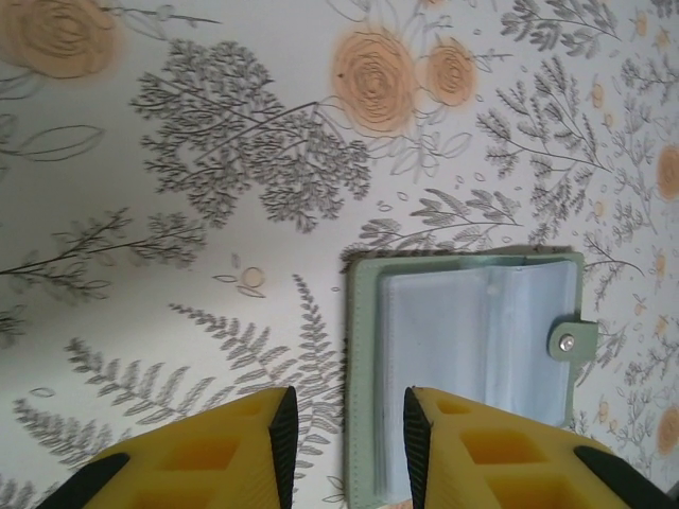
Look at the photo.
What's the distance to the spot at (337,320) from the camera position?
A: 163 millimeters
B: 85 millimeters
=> A
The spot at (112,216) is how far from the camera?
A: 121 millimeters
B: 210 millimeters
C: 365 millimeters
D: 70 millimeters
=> A
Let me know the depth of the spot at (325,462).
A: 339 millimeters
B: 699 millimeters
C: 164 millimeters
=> C
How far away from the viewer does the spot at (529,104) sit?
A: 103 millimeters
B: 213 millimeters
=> B
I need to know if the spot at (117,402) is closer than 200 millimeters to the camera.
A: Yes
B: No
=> A
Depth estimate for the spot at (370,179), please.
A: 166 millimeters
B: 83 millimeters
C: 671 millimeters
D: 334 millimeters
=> A
